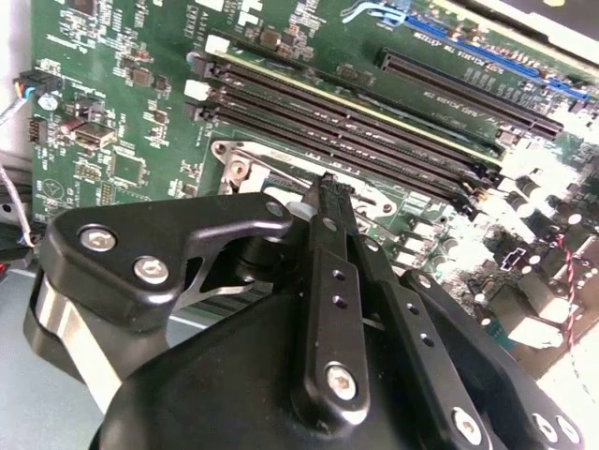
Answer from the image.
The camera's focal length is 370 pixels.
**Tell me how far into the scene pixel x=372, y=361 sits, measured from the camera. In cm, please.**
8.0

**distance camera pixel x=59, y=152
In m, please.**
0.197

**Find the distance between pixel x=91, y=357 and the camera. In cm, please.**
6.7

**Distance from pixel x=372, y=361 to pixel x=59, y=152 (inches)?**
7.8

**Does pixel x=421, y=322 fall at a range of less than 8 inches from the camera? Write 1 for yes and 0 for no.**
1

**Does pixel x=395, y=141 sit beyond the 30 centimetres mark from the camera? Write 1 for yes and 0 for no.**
0

